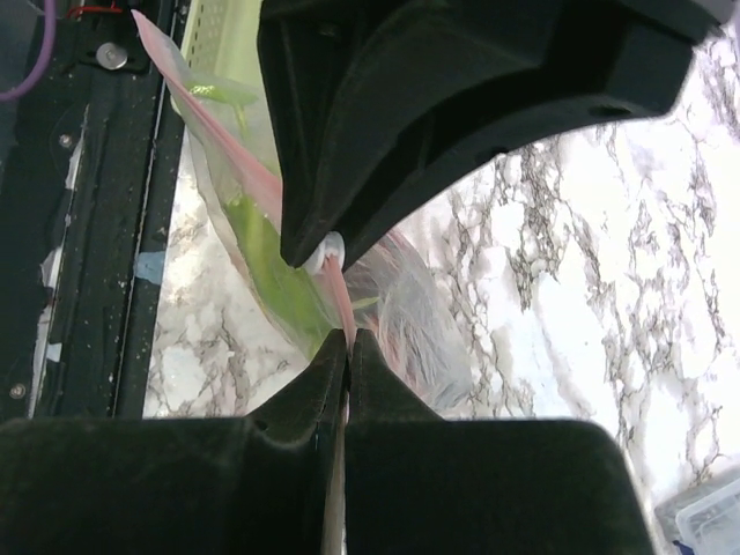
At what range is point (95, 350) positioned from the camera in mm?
420

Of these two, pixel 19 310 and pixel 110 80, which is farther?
pixel 110 80

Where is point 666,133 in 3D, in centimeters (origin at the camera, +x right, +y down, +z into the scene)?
(37.9, -18.9, 57.9)

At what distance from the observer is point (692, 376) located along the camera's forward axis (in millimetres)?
522

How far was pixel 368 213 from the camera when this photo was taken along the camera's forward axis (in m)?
0.140

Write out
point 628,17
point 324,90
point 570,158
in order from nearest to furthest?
point 628,17 → point 324,90 → point 570,158

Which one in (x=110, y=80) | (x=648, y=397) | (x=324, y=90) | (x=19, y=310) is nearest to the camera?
(x=324, y=90)

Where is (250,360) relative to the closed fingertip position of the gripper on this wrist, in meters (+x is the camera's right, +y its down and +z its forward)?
(-0.113, 0.058, 0.291)

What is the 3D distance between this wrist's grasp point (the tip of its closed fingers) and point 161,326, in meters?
0.346

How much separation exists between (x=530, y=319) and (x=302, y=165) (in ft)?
1.351

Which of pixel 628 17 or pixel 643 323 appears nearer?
pixel 628 17

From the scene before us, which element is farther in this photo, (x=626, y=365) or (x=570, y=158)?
(x=570, y=158)

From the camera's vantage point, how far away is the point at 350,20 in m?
0.104

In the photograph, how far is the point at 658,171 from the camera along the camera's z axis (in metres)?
0.566

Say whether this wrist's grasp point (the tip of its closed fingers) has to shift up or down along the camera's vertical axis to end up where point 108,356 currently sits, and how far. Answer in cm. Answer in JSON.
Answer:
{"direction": "down", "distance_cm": 5.2}

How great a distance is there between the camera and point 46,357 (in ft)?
1.346

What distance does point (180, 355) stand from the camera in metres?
0.430

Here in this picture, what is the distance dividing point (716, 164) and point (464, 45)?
684 mm

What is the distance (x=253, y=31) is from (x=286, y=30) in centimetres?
44.4

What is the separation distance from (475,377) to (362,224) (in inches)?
14.58

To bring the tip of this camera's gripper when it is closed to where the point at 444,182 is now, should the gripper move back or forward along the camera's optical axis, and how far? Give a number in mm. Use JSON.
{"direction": "back", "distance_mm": 22}

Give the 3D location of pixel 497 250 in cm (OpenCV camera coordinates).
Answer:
(13.9, -3.3, 50.7)

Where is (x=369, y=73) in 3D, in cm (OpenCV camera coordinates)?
(-0.1, -3.7, 8.2)

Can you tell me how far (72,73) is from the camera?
0.458 m

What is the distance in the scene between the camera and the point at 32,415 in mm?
398

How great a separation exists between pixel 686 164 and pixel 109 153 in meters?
0.680
